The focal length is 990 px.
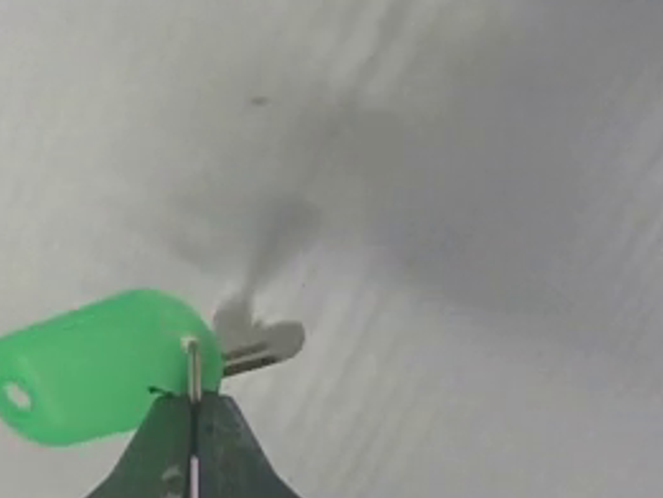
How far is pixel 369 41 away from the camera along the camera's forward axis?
0.198 metres

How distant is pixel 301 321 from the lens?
8.34 inches

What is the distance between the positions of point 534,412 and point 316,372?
0.045 metres

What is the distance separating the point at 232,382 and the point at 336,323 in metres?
0.027

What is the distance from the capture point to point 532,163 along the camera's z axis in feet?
0.647

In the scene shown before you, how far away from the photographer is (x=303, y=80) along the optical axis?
0.201 m

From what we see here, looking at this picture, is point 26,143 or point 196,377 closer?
point 196,377

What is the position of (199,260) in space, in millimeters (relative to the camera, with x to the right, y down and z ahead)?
(-29, 3, 213)

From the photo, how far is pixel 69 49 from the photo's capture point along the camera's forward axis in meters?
0.208

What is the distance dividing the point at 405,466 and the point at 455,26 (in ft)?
0.299

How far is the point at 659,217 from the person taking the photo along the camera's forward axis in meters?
0.195

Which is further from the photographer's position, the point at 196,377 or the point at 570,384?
the point at 570,384

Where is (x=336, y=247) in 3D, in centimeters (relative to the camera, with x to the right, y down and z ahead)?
(0.1, 0.0, 20.7)

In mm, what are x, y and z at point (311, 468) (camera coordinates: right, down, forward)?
(-5, 49, 219)

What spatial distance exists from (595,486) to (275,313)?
0.074 meters

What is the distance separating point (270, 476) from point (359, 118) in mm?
106

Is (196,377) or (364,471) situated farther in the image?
(364,471)

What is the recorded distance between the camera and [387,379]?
0.211 m

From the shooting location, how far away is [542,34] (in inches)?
7.56

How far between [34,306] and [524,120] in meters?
0.114

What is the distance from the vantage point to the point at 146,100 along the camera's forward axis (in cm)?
20.8
